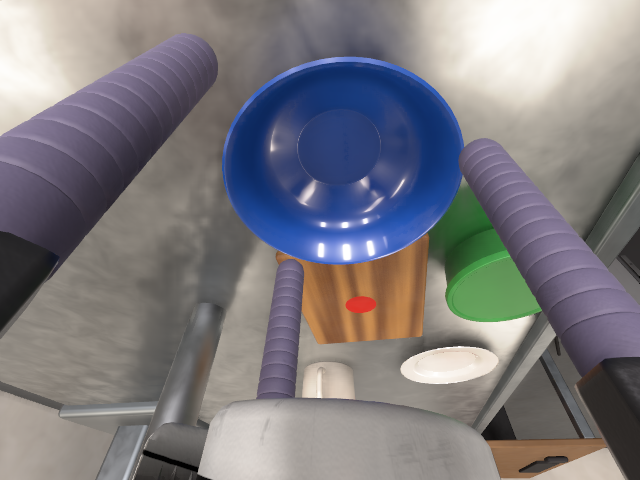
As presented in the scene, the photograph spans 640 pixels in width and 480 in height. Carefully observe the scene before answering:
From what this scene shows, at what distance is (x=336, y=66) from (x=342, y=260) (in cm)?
15.8

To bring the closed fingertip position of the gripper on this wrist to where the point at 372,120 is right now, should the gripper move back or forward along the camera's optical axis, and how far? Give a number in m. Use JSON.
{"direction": "forward", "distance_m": 0.095}

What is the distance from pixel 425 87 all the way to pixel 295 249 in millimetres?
162

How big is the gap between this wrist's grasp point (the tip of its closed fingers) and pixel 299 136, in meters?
0.122

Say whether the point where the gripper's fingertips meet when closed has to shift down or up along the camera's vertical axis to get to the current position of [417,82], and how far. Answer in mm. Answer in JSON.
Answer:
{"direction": "up", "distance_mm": 56}

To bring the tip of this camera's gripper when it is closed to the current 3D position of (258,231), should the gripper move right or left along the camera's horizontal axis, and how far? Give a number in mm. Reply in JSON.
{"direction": "left", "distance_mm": 54}

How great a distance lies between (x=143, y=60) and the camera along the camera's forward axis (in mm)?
70

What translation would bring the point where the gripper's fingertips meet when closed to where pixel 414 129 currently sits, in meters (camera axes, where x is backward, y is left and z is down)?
(-0.086, -0.071, -0.055)

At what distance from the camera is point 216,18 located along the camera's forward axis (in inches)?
7.63

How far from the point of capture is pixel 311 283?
1.249 ft

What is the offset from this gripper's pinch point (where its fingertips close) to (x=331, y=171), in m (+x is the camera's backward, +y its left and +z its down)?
(-0.130, -0.009, -0.033)

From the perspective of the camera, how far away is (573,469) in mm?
4957

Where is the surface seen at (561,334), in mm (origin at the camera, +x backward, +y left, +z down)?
(-69, -58, 23)

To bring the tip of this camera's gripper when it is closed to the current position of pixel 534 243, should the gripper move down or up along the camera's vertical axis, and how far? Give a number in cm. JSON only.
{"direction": "down", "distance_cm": 3.1}

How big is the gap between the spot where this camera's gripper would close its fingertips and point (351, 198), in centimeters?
14.7

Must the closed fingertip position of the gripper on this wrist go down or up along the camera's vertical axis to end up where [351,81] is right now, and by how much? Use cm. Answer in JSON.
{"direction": "up", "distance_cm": 8.0}

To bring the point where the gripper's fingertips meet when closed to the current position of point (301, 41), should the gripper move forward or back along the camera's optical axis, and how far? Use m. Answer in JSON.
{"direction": "forward", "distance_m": 0.064}

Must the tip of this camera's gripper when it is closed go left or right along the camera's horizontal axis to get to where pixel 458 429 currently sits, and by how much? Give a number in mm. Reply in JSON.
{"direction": "right", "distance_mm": 18}

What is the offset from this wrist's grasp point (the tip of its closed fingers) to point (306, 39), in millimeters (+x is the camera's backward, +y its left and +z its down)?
(-64, 11, -109)

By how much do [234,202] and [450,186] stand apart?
161mm
